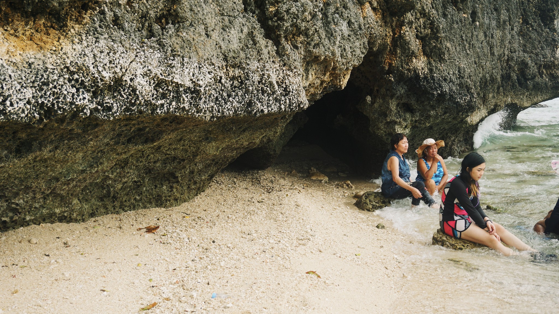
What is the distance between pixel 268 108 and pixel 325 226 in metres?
1.61

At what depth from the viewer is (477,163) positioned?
4.22 meters

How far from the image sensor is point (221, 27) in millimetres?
3850

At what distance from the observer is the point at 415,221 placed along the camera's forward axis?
536 cm

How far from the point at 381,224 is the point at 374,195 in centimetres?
85

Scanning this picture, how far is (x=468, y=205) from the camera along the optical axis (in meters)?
4.27

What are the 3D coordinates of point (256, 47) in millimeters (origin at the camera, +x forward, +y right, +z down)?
(4172, -232, -1132)

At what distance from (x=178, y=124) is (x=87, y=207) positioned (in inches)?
54.4

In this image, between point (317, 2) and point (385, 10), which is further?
point (385, 10)

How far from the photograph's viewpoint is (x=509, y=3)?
334 inches

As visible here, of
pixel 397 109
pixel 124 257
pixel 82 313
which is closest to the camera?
pixel 82 313

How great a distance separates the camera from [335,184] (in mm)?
7039

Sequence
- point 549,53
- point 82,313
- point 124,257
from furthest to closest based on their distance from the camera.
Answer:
point 549,53 → point 124,257 → point 82,313

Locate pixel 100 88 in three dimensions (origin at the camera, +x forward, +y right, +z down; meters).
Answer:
(3.06, -1.35, -0.51)

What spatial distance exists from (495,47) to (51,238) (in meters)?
8.46

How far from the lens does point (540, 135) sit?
11516 mm

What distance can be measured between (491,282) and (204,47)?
334 cm

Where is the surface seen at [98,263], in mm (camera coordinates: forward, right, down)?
(3576, -1595, 941)

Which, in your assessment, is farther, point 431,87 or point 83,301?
point 431,87

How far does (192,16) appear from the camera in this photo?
362 cm

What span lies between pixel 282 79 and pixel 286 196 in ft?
6.37

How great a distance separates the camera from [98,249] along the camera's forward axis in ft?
12.5
